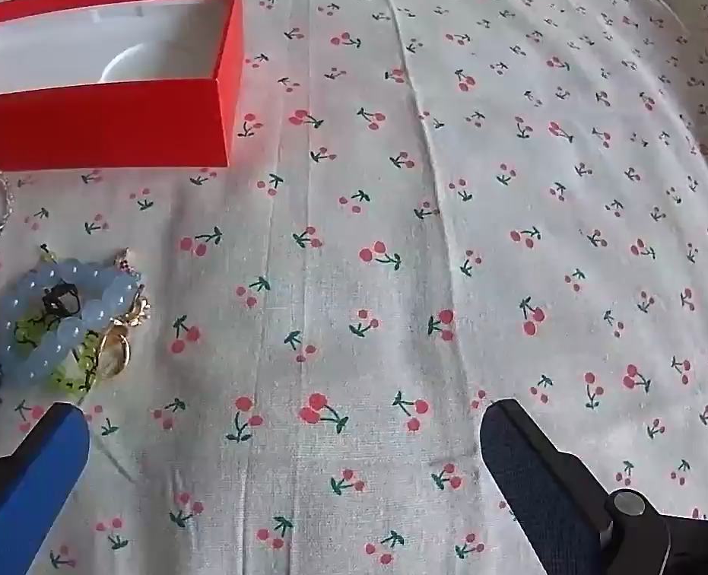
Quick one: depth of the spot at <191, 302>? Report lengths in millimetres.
That's 185 millimetres.
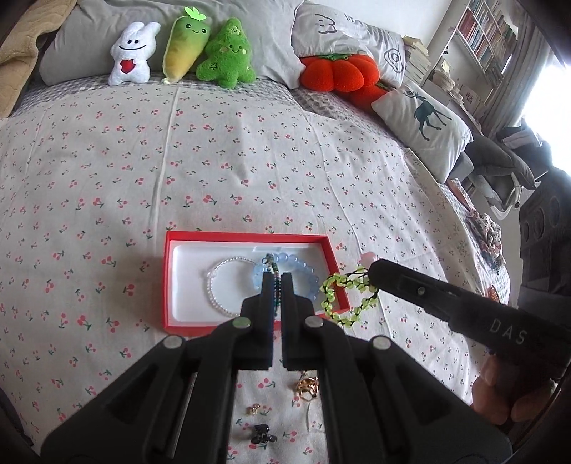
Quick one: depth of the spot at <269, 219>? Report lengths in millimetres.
That's 295 millimetres.
